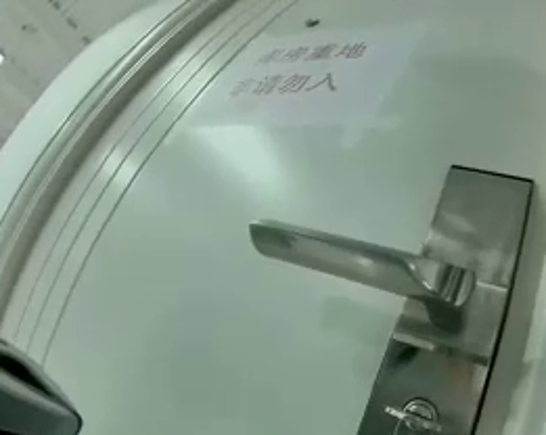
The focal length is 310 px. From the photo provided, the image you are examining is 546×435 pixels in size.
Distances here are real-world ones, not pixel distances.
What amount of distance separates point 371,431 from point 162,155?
0.45 m

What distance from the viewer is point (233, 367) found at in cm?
24.0

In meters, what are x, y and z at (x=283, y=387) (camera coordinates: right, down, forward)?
(0.001, 0.118, 0.208)

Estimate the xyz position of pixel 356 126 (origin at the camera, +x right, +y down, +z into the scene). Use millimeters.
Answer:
(80, -96, 331)

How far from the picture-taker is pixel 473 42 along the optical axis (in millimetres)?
347

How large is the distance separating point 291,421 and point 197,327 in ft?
0.41

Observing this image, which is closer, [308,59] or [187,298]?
[187,298]

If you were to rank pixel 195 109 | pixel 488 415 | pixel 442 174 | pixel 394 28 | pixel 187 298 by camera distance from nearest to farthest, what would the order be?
pixel 488 415, pixel 442 174, pixel 187 298, pixel 394 28, pixel 195 109

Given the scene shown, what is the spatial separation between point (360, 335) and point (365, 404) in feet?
0.16

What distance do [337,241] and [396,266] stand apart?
35mm

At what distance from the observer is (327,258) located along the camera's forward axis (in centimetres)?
16.9

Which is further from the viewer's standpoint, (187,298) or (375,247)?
(187,298)

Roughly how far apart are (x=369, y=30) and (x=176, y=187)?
34.6cm

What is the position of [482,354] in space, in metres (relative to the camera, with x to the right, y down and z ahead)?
(0.117, 0.076, 0.142)

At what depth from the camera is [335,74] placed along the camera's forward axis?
1.354ft

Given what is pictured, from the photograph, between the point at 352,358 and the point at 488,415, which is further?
the point at 352,358

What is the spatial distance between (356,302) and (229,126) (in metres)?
0.31

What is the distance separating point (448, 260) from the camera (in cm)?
19.4

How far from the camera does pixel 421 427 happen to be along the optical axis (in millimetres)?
138

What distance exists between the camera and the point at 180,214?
1.261 ft

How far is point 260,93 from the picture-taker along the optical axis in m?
0.46

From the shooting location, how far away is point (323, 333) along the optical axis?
21.6cm

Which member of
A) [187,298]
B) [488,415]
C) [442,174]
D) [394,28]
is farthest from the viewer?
[394,28]
